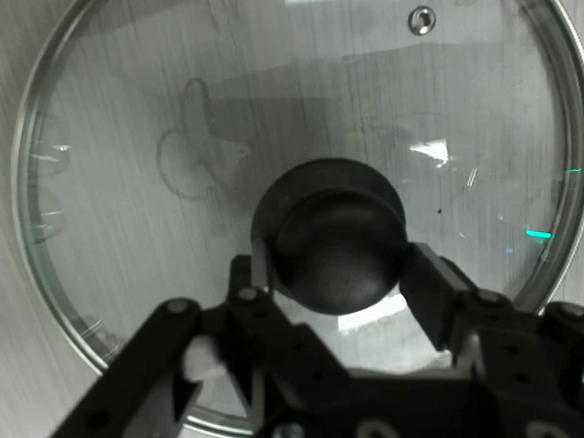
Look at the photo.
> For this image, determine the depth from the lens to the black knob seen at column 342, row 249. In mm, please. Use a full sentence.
From the lens, the black knob seen at column 342, row 249 is about 158 millimeters away.
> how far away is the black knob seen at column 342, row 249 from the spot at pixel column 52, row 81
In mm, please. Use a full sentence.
The distance of the spot at pixel column 52, row 81 from the black knob seen at column 342, row 249 is about 134 millimeters.
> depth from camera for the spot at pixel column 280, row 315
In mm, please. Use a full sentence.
The distance between the camera and the spot at pixel column 280, row 315 comes out to 115 millimeters.
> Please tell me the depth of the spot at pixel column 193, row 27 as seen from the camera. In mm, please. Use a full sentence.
The spot at pixel column 193, row 27 sits 177 millimeters from the camera.
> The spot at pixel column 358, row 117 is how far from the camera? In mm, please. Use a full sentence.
The spot at pixel column 358, row 117 has a depth from the camera of 197 millimeters.
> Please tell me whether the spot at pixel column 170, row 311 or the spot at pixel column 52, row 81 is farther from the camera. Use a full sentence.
Of the two, the spot at pixel column 170, row 311 and the spot at pixel column 52, row 81, the farther is the spot at pixel column 52, row 81.
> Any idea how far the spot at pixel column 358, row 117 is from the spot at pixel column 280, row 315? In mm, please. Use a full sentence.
The spot at pixel column 280, row 315 lies at a distance from the spot at pixel column 358, row 117 of about 111 millimeters.
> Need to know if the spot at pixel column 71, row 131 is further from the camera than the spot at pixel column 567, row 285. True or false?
false
